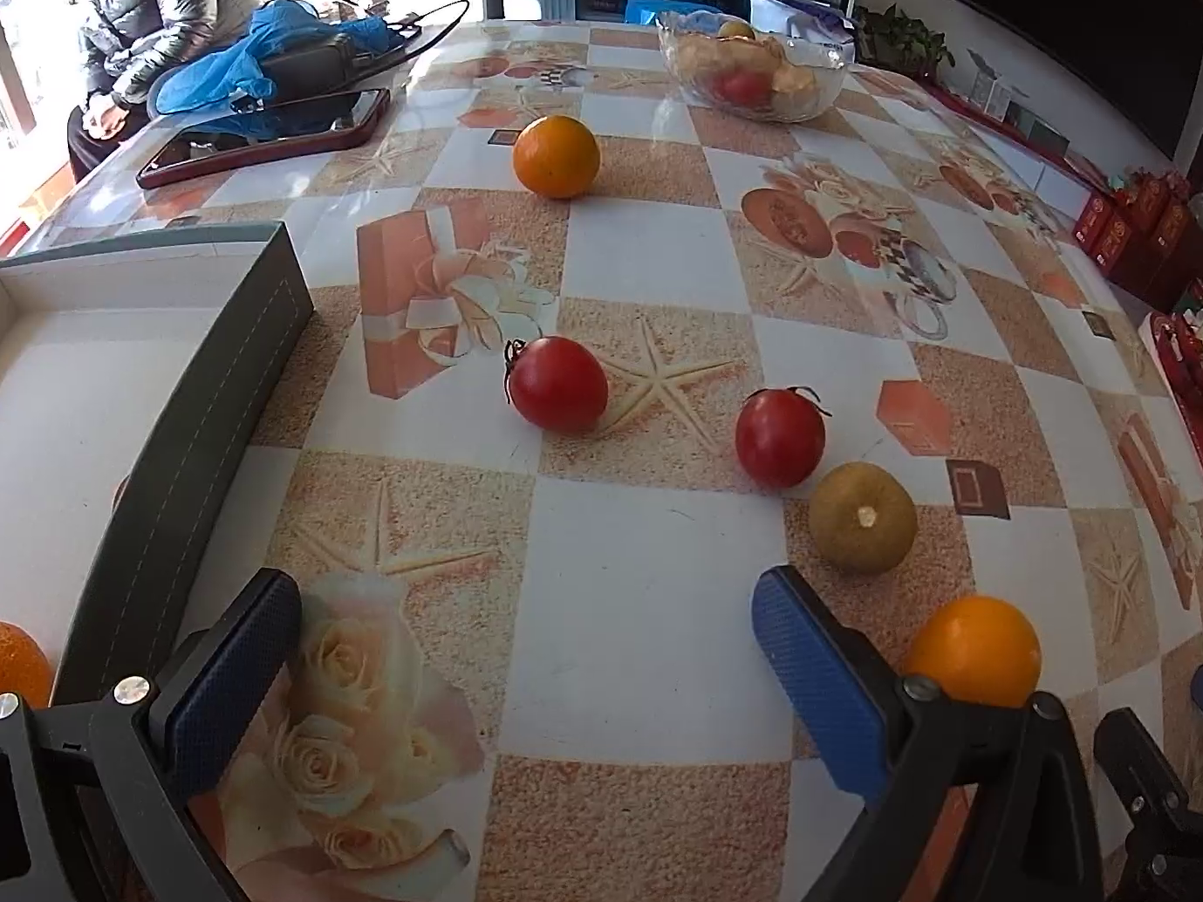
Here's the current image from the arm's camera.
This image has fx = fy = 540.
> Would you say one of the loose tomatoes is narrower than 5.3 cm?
yes
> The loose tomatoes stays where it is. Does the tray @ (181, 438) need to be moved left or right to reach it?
right
